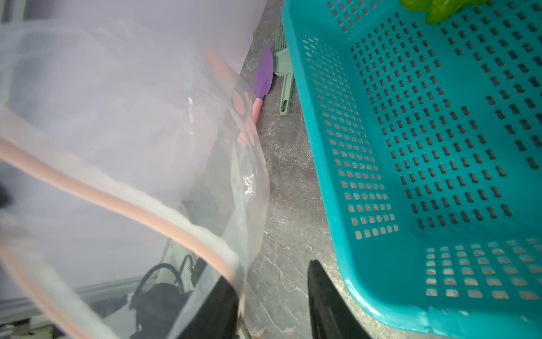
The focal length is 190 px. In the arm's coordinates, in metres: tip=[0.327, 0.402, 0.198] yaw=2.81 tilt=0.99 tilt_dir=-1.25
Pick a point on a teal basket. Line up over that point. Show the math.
Teal basket: pixel (420, 98)
Where the gripper would land: (339, 255)
Offset right in the image ≈ 0.063 m
Offset up in the image ≈ 0.152 m
Image right, in the arm's axes = (cos(yaw), sin(yaw)) = (cos(2.81), sin(2.81)) = (-0.946, 0.326)
Image up, in the arm's axes = (-sin(yaw), cos(yaw)) = (-0.326, -0.946)
Move = offset right * image right + offset up * image up = 0.063 * (-0.946, 0.326) + 0.152 * (-0.326, -0.946) = (-0.109, -0.123) m
New position = tip + move = (0.327, 0.402) + (-0.109, -0.123) = (0.218, 0.279) m
Length of the move = sqrt((-0.109)^2 + (-0.123)^2) = 0.164 m
Lined up before the move (within 0.02 m)? 0.164 >= 0.02, so no
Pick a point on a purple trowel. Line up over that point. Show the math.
Purple trowel: pixel (264, 72)
Where the gripper would land: (339, 255)
Offset right in the image ≈ -0.193 m
Offset up in the image ≈ 0.323 m
Image right, in the arm's axes = (cos(yaw), sin(yaw)) = (cos(2.81), sin(2.81)) = (-0.946, 0.326)
Image up, in the arm's axes = (-sin(yaw), cos(yaw)) = (-0.326, -0.946)
Move = offset right * image right + offset up * image up = -0.193 * (-0.946, 0.326) + 0.323 * (-0.326, -0.946) = (0.077, -0.368) m
New position = tip + move = (0.327, 0.402) + (0.077, -0.368) = (0.404, 0.034) m
Length of the move = sqrt(0.077^2 + (-0.368)^2) = 0.376 m
Lined up before the move (within 0.02 m)? 0.376 >= 0.02, so no
